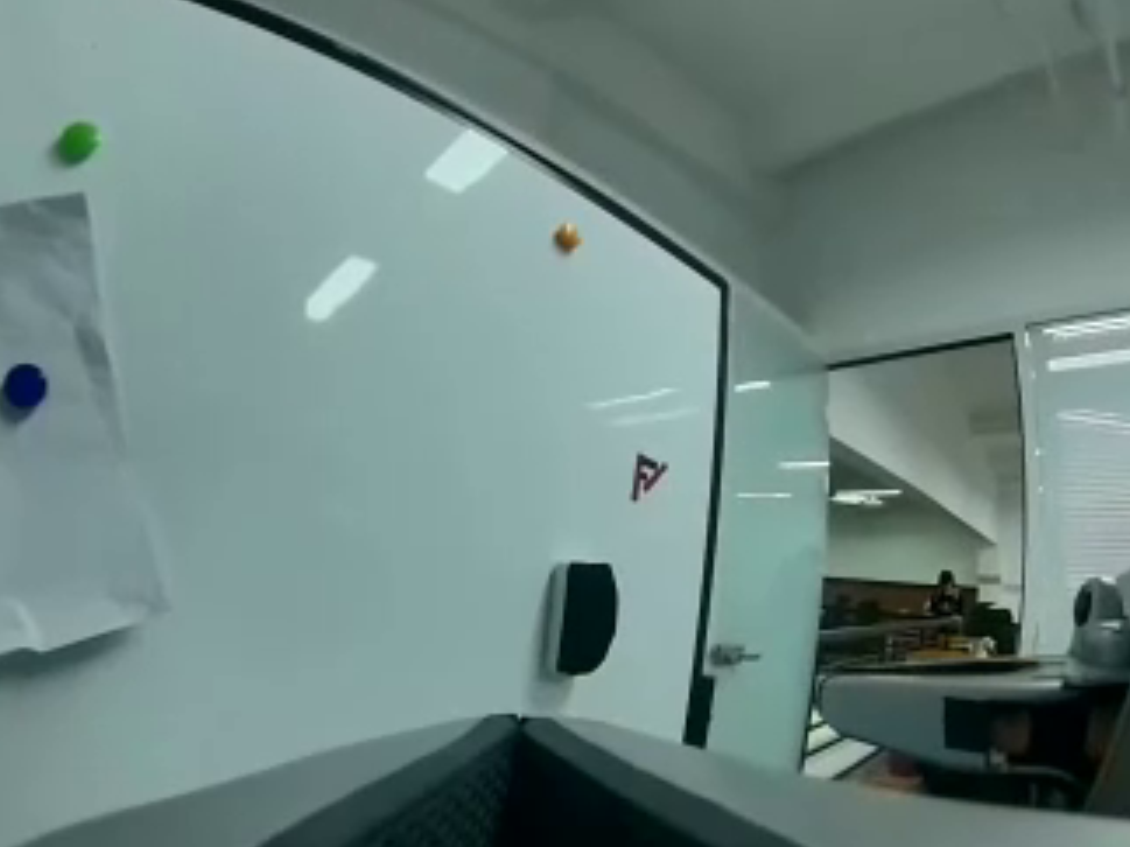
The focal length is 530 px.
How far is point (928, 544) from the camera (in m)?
3.164
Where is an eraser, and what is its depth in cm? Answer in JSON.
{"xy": [582, 614], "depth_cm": 52.0}
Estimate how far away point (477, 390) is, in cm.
49.0
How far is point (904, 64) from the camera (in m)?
1.734
